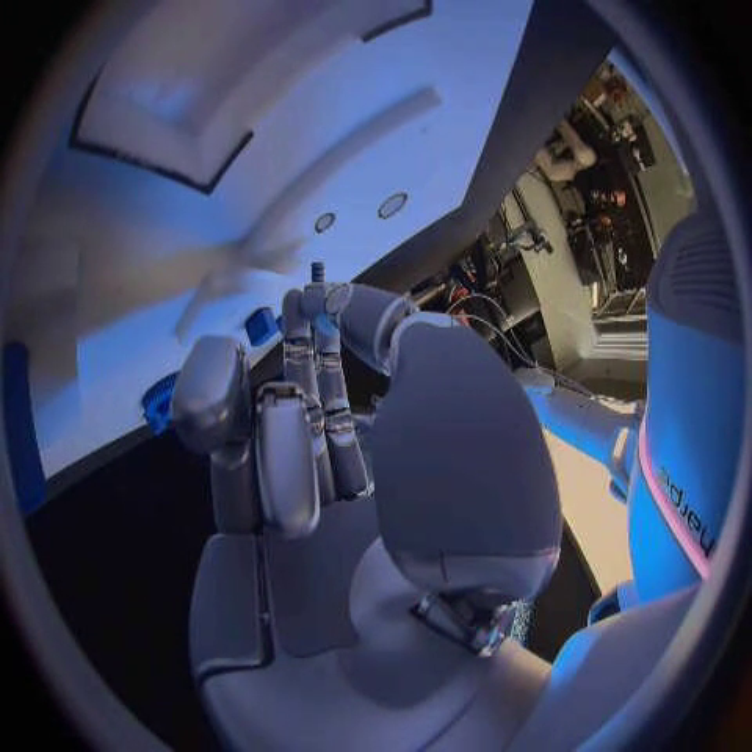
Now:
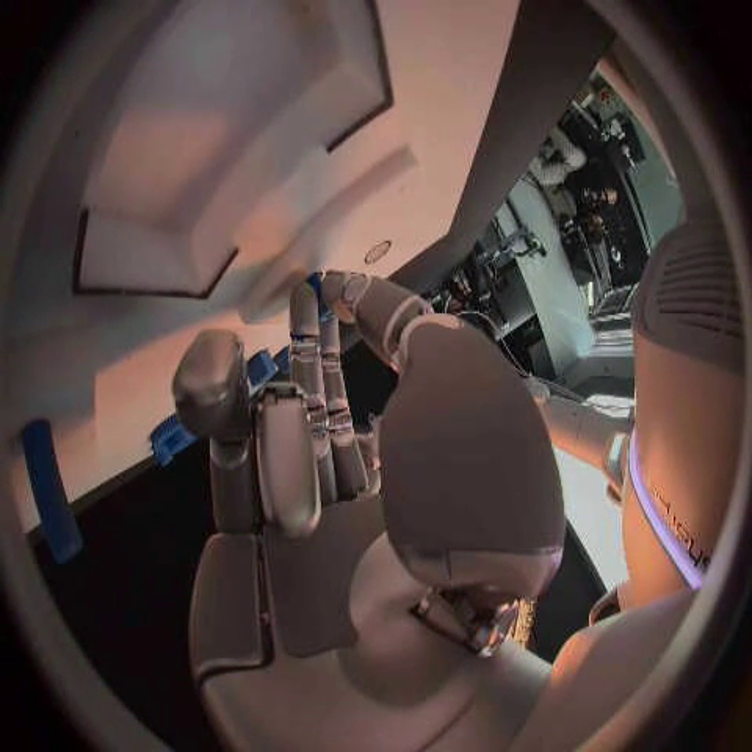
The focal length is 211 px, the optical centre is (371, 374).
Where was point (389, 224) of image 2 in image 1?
[407, 173]
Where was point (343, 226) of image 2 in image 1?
[362, 160]
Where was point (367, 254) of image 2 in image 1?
[381, 206]
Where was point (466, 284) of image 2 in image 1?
[472, 271]
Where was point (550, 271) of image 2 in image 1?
[556, 269]
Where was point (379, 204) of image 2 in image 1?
[400, 144]
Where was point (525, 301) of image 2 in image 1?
[530, 296]
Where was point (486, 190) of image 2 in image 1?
[502, 163]
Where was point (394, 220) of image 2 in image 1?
[412, 170]
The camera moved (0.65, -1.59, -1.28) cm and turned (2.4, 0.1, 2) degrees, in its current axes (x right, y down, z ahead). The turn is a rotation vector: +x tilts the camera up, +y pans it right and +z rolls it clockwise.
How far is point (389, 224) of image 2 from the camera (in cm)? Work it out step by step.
Same point in image 1: (407, 173)
Lens distortion: too large to triangulate
Estimated depth ~ 12.0 cm
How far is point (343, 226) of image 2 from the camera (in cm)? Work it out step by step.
Same point in image 1: (362, 160)
Lens distortion: too large to triangulate
Estimated depth ~ 9.2 cm
